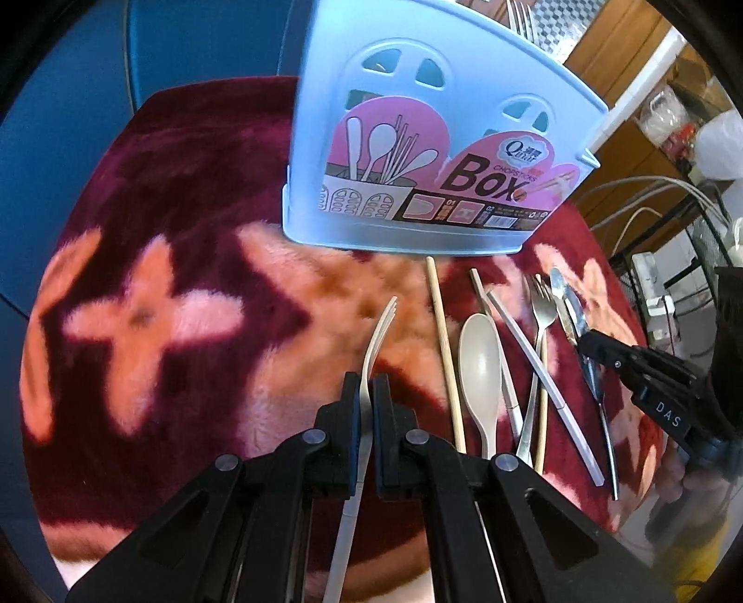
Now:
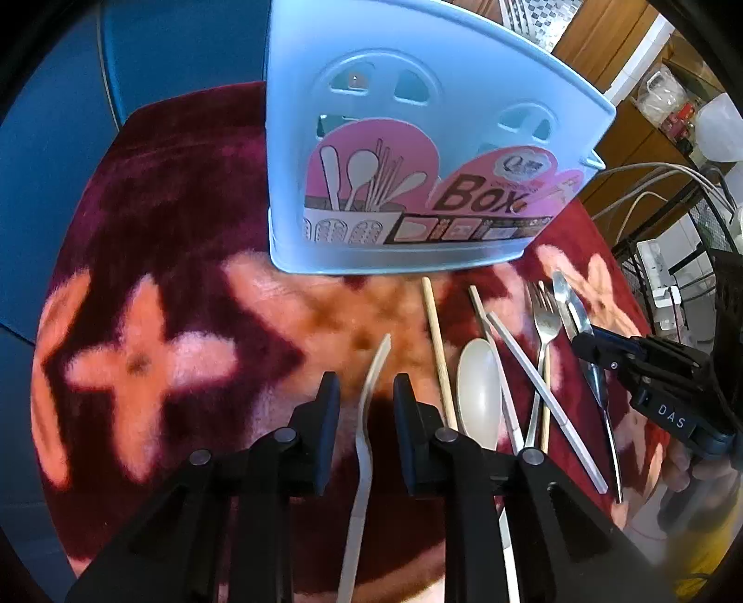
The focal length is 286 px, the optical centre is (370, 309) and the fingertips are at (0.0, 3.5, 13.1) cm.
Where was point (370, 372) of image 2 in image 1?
[374, 337]
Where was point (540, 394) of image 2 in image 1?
[539, 376]
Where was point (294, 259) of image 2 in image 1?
[307, 230]
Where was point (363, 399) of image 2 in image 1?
[366, 364]
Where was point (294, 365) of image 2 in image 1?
[300, 326]
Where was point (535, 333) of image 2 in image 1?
[532, 319]
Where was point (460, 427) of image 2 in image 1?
[461, 398]
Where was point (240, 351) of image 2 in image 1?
[247, 309]
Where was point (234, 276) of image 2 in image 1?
[248, 241]
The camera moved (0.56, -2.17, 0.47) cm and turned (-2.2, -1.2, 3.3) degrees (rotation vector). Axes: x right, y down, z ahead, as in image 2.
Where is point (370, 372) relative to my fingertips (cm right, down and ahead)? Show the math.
Match in image 1: (374, 337)
Lens distortion: small
With the camera's turn undone = (374, 337) rotated by (2.2, 1.2, -3.3) degrees = (381, 326)
Disparity in y = 326 - 372 = -46 px
Pixels from centre = 326 - 309 = 17 px
Depth = (focal length * move down - pixels from centre * move ahead) / disparity = (286 * (-2.17) - 17 * 0.47) / (-46) = (-620.62 - 7.99) / (-46) = -628.61 / (-46) = 13.7 cm
Right of the camera = (x - centre x) * depth / focal length = (370 - 370) * 13.7 / 286 = 0.0 cm
Down from the camera = (y - centre y) * depth / focal length = (372 - 309) * 13.7 / 286 = 3.0 cm
From the fingertips = (right, down, depth) - fingertips = (0.0, 3.0, 13.7) - (0.0, 3.5, 13.1) = (0.0, -0.5, 0.6) cm
Would the fingertips close on that exact spot? maybe
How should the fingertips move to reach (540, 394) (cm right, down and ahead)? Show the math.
Match in image 1: (539, 376)
Lens distortion: too large to triangulate
Depth by eye ~ 14.3 cm
Right of the camera ~ 10.1 cm
Down from the camera ~ 5.1 cm
From the fingertips = (right, down, depth) - fingertips = (10.1, 5.1, 14.3) - (0.0, 3.5, 13.1) = (10.1, 1.6, 1.2) cm
Would the fingertips close on that exact spot? no
